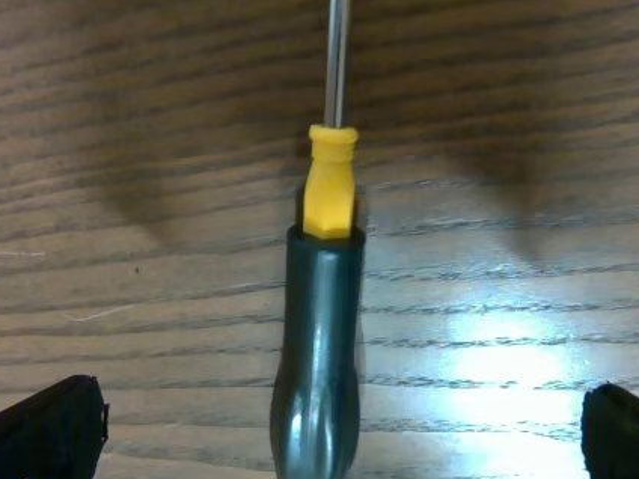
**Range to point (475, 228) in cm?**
11.7

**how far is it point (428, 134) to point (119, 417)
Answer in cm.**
12.8

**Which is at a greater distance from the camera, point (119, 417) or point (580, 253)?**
point (119, 417)

